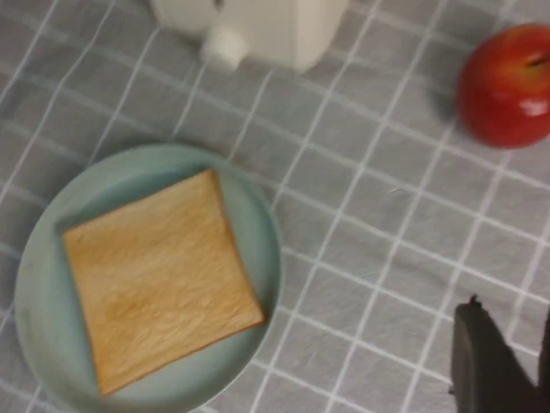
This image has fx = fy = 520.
**Question:** Depth of the surface at (x=289, y=139) from the viewer?
1. 0.706 m
2. 0.225 m
3. 0.399 m
4. 0.127 m
**Answer:** 3

**Question:** i need the depth for the toast at (x=160, y=275)
1. 0.353 m
2. 0.642 m
**Answer:** 1

**Question:** For this image, determine the depth of the surface at (x=244, y=389).
1. 0.365 m
2. 0.736 m
**Answer:** 1

